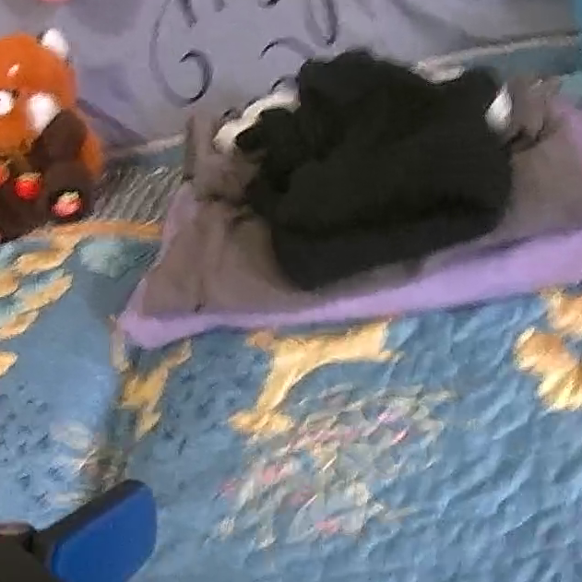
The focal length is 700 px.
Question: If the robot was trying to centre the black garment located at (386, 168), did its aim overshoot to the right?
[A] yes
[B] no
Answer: B

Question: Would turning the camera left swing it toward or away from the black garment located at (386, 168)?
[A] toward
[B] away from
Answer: B

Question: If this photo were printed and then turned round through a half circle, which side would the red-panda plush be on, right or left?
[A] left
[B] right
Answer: B

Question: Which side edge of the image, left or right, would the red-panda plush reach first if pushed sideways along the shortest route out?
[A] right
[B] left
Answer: B

